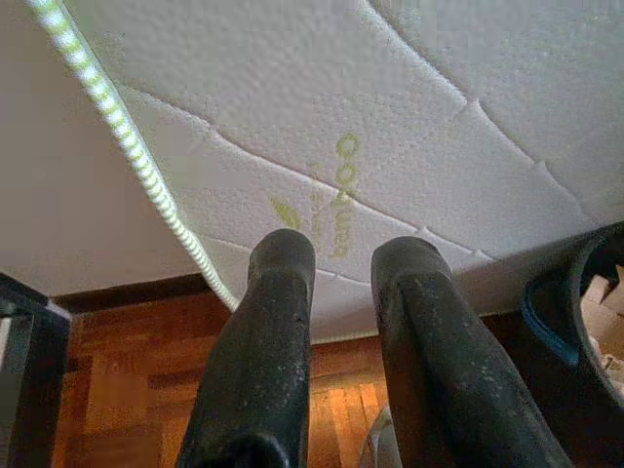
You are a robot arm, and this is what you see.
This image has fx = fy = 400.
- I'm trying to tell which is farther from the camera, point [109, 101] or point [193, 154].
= point [193, 154]
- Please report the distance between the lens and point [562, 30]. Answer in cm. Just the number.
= 19.4
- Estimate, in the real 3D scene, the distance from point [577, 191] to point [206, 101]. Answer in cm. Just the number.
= 32.8
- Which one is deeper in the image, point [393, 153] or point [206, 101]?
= point [393, 153]
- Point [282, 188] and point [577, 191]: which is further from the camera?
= point [577, 191]
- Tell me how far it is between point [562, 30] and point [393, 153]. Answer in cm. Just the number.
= 10.6
